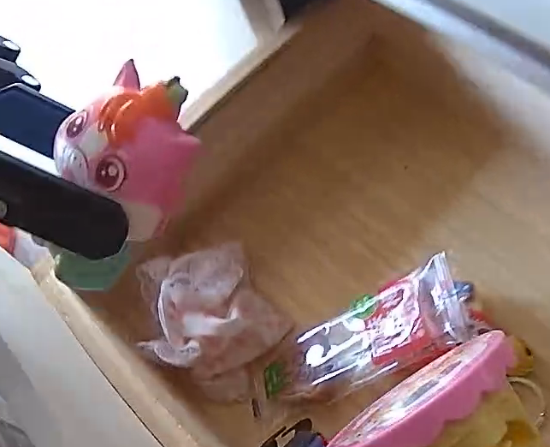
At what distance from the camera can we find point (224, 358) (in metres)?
0.27

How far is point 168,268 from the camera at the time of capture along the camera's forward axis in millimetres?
281

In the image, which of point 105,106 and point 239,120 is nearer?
point 105,106

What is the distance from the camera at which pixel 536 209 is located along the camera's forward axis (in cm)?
29.2

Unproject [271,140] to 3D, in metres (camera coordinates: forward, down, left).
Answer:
(0.350, -0.045, 0.003)

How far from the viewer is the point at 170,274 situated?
0.27m

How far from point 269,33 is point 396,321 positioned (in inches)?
6.60

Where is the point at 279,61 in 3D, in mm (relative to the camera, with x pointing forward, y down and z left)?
(327, -84, 0)

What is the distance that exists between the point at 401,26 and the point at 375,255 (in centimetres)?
12.6

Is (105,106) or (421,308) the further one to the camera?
(421,308)

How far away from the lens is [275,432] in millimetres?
266

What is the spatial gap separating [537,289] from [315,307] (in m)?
0.11

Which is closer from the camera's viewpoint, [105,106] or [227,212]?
[105,106]

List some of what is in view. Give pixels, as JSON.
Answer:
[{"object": "pink scalloped lid", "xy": [427, 407]}]

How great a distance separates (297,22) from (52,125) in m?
0.16

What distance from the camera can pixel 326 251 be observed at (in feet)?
1.04

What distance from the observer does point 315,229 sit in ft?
1.06

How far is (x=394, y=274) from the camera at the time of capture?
0.990 feet
